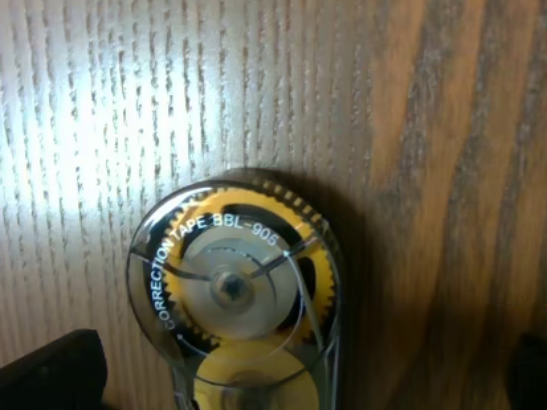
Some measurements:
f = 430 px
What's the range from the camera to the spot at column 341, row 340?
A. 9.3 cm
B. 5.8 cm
A
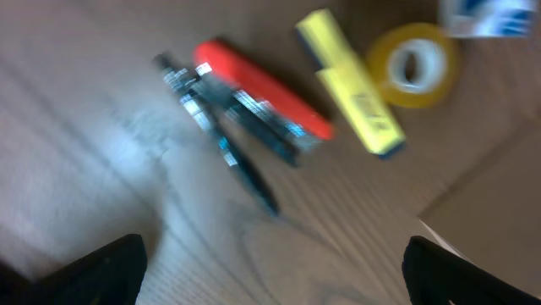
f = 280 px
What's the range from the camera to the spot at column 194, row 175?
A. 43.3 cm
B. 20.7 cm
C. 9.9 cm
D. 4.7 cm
B
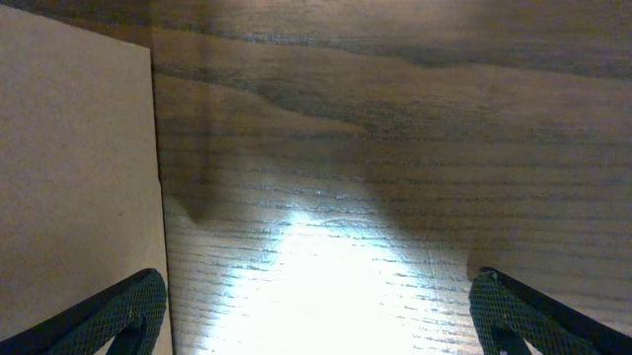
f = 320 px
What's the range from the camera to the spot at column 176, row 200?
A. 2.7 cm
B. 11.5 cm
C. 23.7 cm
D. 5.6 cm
B
